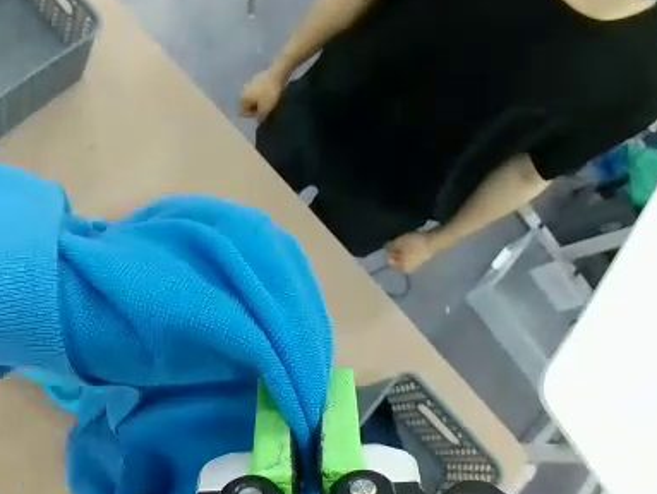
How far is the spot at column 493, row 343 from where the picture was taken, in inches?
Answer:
83.2
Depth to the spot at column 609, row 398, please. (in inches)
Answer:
43.3
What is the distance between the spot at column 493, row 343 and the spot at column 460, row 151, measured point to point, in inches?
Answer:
55.0
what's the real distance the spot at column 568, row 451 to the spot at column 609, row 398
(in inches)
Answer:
8.8
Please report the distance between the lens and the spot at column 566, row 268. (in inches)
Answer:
86.1
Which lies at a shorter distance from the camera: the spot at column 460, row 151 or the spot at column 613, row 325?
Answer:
spot at column 460, row 151
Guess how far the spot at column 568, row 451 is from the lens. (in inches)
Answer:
49.5
